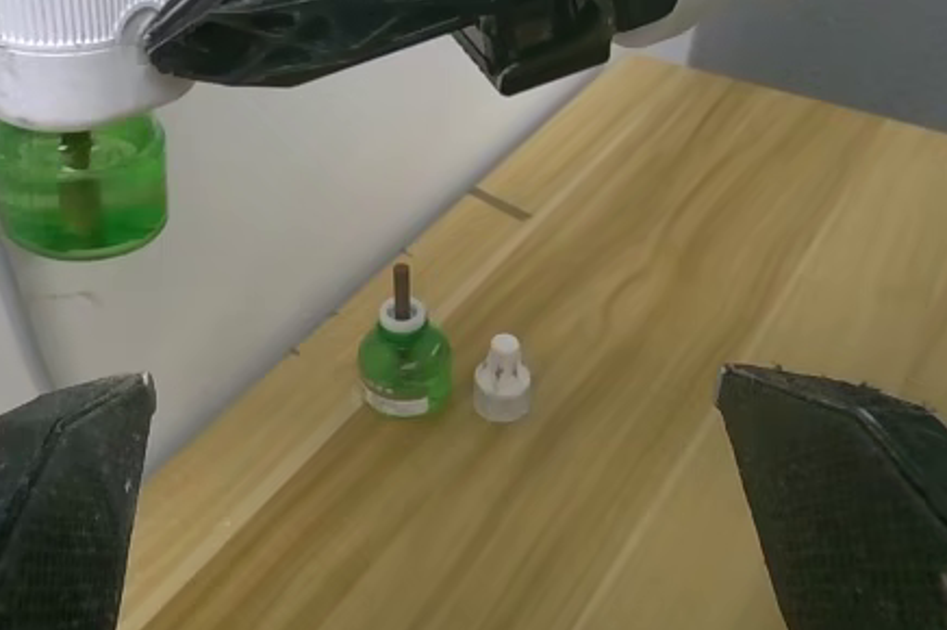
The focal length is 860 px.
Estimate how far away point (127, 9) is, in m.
0.174
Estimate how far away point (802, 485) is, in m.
0.085
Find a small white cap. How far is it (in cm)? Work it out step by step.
Position in the image: (498, 379)
Edges: (502, 333), (502, 422)
Apparent size = 422 - 333 = 89 px
Actual size: about 4.3 cm
Distance from the camera = focal length * actual size / apparent size = 860 * 4.3 / 89 = 41.6 cm
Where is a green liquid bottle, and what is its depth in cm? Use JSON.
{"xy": [79, 185], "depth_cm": 19.9}
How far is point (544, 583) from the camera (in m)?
0.345
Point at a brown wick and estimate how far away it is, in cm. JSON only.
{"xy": [402, 285], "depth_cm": 38.8}
